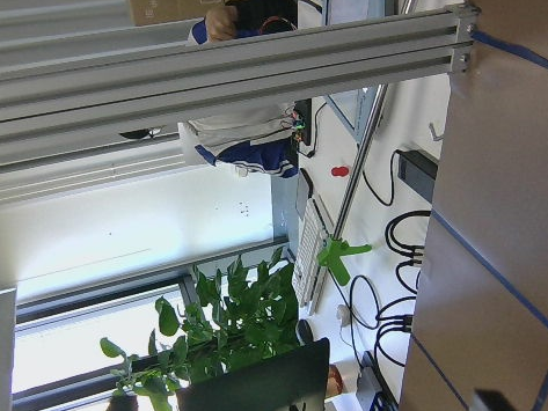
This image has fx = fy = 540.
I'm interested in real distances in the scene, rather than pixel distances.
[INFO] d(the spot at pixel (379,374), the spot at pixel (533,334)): 64.3 centimeters
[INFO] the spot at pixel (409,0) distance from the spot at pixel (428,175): 24.3 centimeters
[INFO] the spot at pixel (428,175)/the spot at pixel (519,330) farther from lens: the spot at pixel (428,175)
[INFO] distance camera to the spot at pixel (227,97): 50.4 centimeters
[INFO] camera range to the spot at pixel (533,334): 58.2 centimeters
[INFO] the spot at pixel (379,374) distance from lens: 118.0 centimeters
